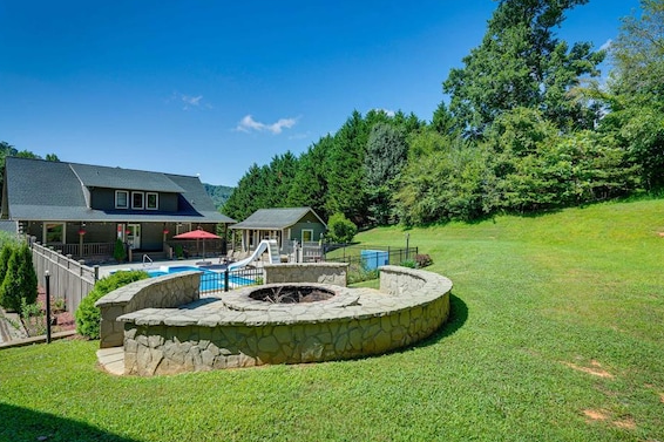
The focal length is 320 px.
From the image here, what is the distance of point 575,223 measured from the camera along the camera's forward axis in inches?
685

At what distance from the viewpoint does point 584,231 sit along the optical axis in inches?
616

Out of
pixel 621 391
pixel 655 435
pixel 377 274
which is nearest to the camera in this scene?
pixel 655 435

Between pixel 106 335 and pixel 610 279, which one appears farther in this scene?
pixel 610 279

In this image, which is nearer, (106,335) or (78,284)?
(106,335)

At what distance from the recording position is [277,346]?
4246 mm

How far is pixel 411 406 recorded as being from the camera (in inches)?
122

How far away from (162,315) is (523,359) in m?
4.85

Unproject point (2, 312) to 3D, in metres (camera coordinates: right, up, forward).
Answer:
(-9.36, -2.61, 9.48)

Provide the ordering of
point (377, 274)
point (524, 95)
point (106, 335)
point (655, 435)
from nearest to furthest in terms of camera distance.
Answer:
point (655, 435)
point (106, 335)
point (377, 274)
point (524, 95)

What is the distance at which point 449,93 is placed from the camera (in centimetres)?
3274

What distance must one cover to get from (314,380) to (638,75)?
25.7 metres

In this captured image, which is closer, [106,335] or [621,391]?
[621,391]

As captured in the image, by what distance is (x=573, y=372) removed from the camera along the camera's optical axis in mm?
3852

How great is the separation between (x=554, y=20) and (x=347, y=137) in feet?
70.8

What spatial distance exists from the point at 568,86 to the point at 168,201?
32094 mm

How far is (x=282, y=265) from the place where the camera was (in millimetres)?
10177

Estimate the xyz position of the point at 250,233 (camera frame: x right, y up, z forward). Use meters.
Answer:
(-6.80, -1.08, 27.14)

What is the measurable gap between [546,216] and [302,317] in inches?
838

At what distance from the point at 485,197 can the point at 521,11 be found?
1870cm

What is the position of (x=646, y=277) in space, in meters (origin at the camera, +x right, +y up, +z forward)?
(8.22, -1.47, 8.04)

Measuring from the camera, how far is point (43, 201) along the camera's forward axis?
19.3 meters

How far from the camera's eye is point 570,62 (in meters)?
25.8
